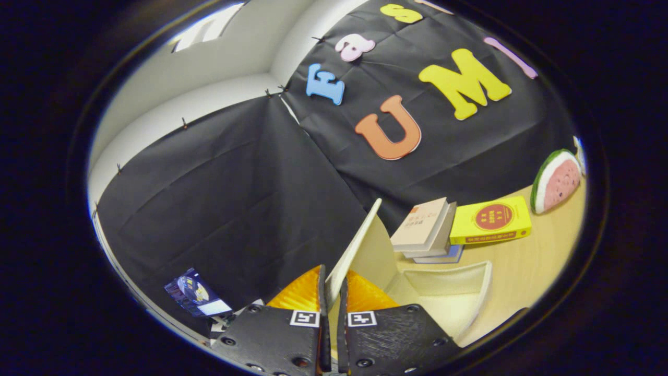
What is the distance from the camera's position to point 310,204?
93.5 centimetres

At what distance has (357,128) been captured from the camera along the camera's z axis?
0.89 metres

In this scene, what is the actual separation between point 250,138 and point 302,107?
1.458ft

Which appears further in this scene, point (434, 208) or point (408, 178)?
point (408, 178)

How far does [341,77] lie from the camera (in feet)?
2.44

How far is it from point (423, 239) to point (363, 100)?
801mm

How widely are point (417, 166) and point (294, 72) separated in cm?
112.5

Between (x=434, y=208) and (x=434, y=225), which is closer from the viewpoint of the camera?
(x=434, y=225)

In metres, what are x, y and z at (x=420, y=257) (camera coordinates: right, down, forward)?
(0.285, 0.267, 0.490)

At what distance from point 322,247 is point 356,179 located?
504 mm

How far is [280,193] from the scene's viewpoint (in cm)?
87.5

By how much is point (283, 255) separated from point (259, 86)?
5.278ft

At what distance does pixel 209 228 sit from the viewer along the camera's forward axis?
642mm

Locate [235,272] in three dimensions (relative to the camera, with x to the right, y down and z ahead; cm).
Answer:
(-55.3, 50.4, 66.4)

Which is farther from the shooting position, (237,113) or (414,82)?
(237,113)

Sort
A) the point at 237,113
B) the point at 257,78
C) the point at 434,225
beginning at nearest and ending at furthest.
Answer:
1. the point at 434,225
2. the point at 237,113
3. the point at 257,78

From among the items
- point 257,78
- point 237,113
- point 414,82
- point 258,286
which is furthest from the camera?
point 257,78

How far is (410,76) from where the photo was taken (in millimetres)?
538

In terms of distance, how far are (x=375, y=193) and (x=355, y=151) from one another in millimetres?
317

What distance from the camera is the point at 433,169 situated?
0.73 metres

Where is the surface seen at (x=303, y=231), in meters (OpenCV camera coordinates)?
(-0.195, 0.254, 0.884)

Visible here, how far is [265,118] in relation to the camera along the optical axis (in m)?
0.93

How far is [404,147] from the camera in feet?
2.54
